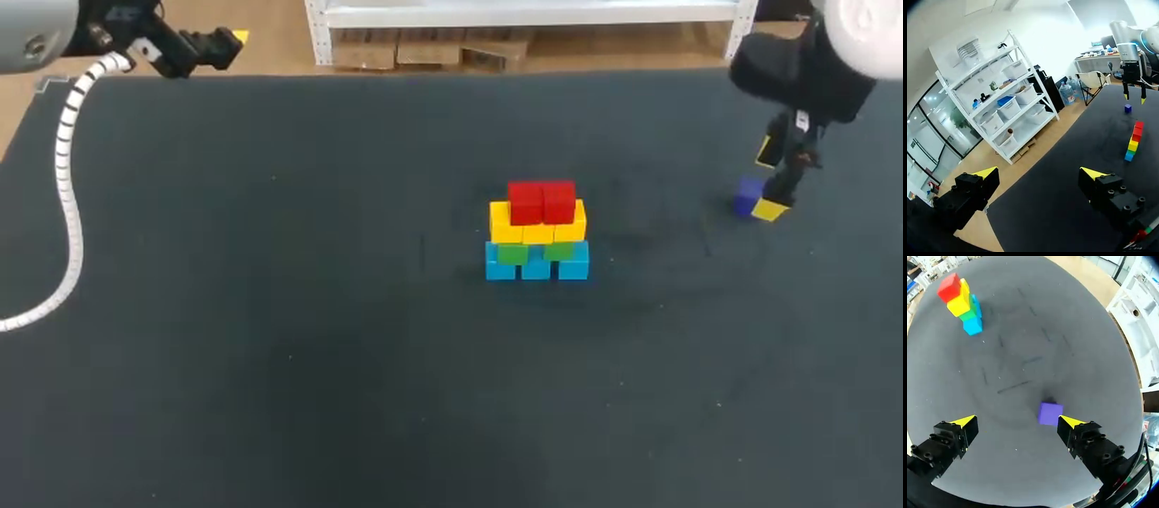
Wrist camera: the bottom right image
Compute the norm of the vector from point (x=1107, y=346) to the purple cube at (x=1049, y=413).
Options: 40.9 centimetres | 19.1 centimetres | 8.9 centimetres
19.1 centimetres
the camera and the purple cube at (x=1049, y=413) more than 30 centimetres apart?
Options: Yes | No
No
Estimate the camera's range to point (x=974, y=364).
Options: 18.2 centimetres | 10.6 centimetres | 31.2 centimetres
18.2 centimetres
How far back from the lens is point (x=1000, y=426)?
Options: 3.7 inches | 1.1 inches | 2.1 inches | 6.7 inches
6.7 inches
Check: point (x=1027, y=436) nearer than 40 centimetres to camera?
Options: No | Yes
Yes
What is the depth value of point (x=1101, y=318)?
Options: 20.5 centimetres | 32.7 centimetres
20.5 centimetres
